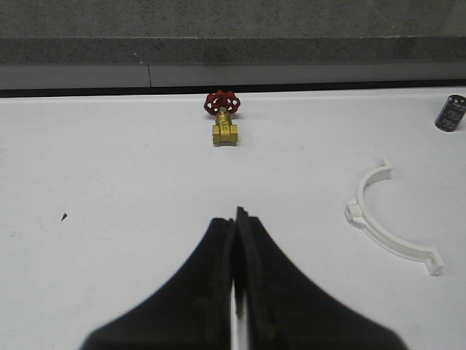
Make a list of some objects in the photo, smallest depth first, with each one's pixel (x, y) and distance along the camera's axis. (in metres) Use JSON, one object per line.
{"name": "white curved plastic part", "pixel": [356, 211], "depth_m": 0.395}
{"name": "black cylinder", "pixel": [448, 119], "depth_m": 0.504}
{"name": "brass valve with red handle", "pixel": [221, 104], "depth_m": 0.511}

